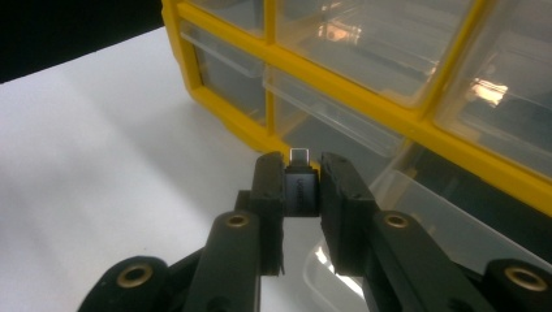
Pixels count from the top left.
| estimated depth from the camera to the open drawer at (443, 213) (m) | 0.15 |
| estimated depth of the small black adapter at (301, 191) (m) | 0.09 |
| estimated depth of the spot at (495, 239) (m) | 0.14 |
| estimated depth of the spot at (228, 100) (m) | 0.32 |
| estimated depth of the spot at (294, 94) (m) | 0.21 |
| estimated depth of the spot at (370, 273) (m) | 0.07 |
